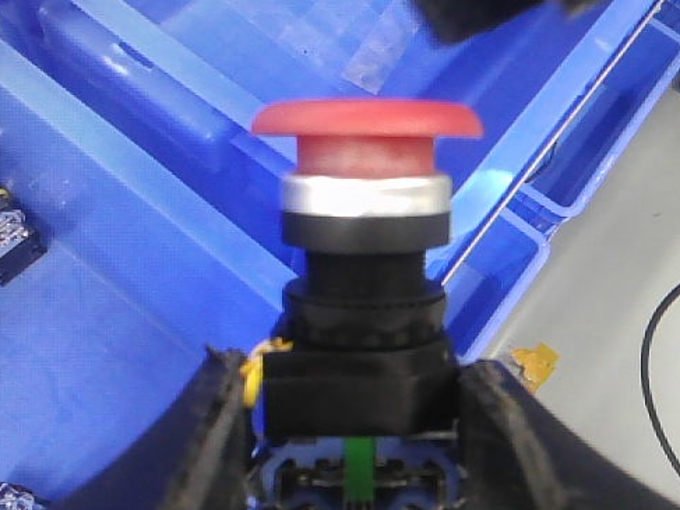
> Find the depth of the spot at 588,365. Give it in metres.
~1.251 m
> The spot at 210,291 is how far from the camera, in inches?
~11.4 in
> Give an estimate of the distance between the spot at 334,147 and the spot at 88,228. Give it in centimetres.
~26.9 cm
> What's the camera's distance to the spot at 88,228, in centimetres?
~34.3 cm
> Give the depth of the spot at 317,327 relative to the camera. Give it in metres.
~0.111 m
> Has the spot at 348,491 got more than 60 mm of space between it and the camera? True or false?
true
